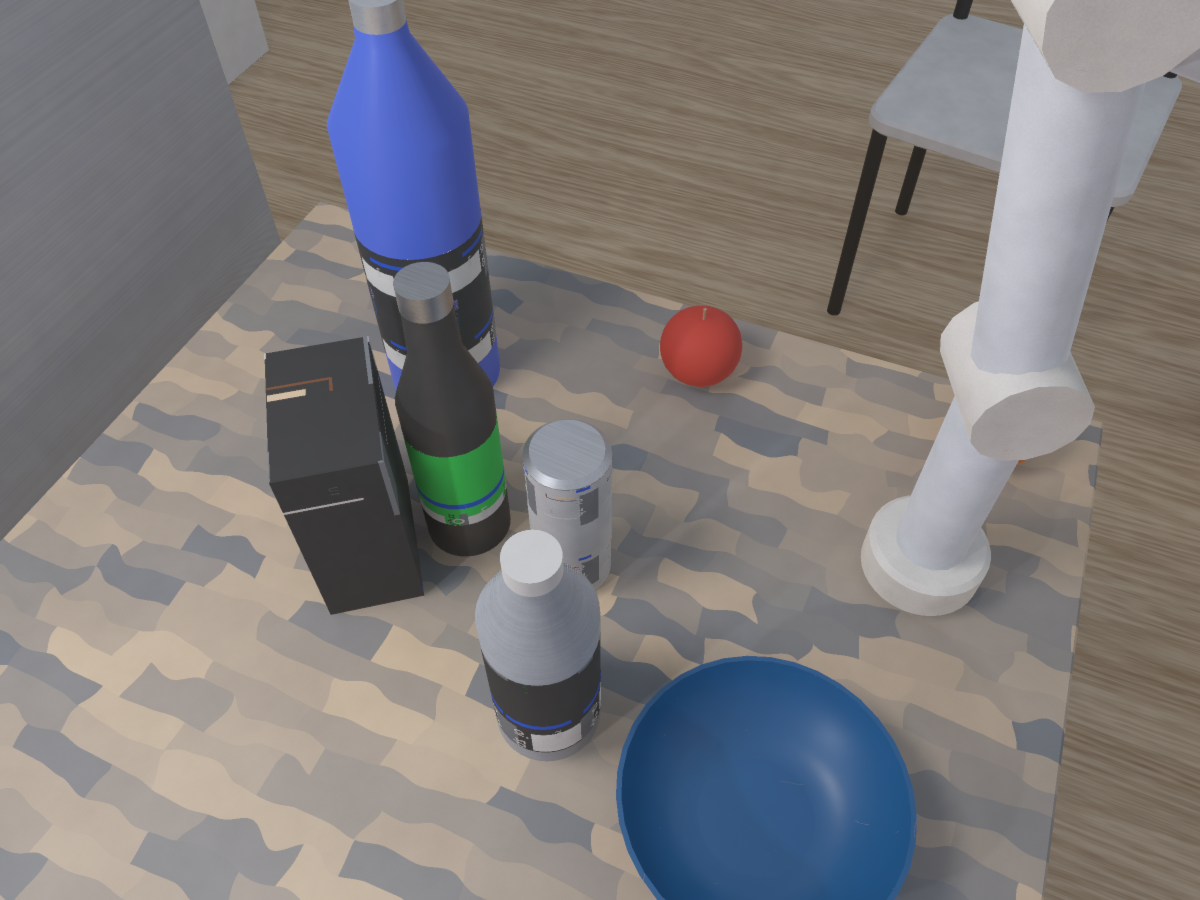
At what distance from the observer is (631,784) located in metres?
0.55

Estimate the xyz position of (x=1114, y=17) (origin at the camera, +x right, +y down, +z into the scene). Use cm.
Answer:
(17.2, -14.5, 32.2)

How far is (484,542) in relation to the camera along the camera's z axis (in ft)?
2.19

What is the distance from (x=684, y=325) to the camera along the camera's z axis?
73.6 cm

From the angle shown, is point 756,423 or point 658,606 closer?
point 658,606

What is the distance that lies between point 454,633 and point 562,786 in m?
0.13

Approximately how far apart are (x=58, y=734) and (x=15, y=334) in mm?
320

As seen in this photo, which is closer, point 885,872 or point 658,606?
point 885,872

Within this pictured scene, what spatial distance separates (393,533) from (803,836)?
301 mm

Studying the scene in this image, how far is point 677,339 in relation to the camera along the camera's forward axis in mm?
735

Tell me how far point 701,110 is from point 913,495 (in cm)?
203.5

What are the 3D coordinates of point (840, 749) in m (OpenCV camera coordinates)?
(0.143, 0.179, 0.573)

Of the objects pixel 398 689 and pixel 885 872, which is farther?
pixel 398 689

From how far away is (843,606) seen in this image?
0.65 metres

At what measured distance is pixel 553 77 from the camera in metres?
2.53

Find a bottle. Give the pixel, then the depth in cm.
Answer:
(410, 178), 58.7 cm

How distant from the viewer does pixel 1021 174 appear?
397 millimetres

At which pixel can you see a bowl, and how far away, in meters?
(764,788), 0.572 meters

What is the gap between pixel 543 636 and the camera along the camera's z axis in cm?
47.7
